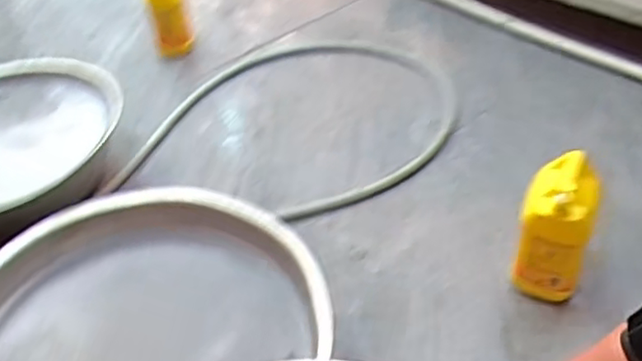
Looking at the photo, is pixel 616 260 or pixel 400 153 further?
pixel 400 153

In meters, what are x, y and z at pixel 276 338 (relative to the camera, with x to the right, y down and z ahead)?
(-0.085, 0.297, 1.202)

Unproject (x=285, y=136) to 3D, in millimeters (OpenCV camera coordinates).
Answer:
(-107, -132, 1882)

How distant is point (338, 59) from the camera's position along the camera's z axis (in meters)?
2.120

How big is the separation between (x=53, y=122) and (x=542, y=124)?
4.452 ft

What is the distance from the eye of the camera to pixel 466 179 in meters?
1.714

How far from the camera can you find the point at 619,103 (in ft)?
5.927

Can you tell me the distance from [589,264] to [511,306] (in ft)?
0.742

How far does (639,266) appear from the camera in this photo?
1.490 meters

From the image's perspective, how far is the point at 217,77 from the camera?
2.112 m

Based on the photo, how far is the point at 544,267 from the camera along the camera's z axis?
1.328 m

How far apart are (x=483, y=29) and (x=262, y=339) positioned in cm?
143.3

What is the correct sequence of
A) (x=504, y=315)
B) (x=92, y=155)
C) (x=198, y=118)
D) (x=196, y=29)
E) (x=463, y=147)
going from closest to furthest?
(x=504, y=315), (x=92, y=155), (x=463, y=147), (x=198, y=118), (x=196, y=29)

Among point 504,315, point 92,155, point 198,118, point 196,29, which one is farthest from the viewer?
point 196,29

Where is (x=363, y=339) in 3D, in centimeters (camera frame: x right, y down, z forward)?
(8.7, 33.1, 134.2)

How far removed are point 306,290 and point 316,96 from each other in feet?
2.813

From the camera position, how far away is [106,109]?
174.6 centimetres

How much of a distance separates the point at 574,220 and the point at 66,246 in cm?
102.8

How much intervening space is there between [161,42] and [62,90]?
0.486m

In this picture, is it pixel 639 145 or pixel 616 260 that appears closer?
pixel 616 260

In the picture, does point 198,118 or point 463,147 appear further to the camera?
point 198,118

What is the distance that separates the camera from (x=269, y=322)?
1.223 meters

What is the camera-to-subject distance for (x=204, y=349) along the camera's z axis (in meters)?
1.204
